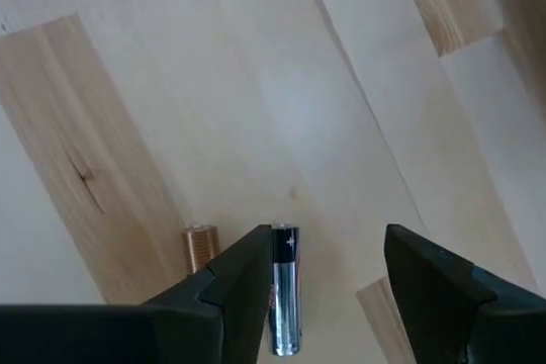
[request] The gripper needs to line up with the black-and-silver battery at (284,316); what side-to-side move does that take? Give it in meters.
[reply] 0.015 m to the left
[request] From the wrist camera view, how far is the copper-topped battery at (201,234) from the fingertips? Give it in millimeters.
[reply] 50 mm
